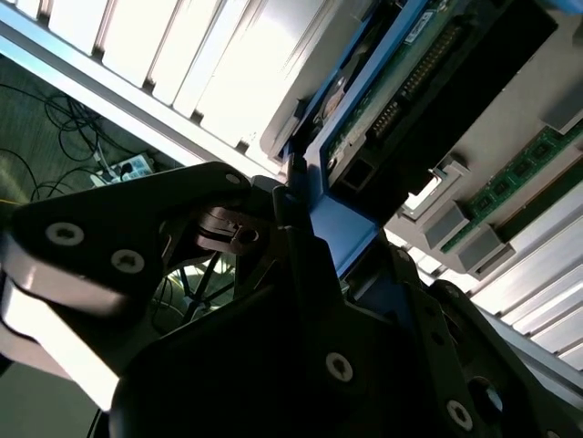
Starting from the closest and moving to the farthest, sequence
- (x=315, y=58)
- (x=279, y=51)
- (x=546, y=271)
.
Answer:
(x=315, y=58)
(x=279, y=51)
(x=546, y=271)

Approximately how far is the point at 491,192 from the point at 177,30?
24.2 cm

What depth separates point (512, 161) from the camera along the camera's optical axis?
0.803 feet

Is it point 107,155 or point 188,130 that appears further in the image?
point 107,155

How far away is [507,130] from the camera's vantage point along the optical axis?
237 millimetres

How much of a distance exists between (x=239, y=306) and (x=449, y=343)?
1.98 inches

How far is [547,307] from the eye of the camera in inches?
12.71

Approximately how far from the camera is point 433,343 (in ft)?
0.27

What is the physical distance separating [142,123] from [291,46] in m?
0.13

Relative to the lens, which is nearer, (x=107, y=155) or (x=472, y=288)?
(x=472, y=288)

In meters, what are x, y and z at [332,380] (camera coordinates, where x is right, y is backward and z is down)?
(0.007, -0.061, 0.028)

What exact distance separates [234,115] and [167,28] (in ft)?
0.23

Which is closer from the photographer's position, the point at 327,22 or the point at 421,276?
the point at 327,22

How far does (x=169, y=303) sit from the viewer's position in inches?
60.99

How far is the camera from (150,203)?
0.282 ft

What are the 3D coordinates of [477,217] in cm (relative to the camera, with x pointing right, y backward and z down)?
(13.2, -25.3, 0.0)

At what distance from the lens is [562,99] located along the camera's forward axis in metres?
0.22

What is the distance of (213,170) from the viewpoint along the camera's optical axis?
11.1 cm

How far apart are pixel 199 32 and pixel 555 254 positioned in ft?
1.06

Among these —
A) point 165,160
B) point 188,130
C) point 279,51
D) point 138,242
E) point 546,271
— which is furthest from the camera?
point 165,160

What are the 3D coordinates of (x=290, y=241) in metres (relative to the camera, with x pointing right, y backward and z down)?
(0.000, -0.092, 0.006)

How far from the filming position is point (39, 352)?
76mm

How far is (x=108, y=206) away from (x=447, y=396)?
0.08 metres
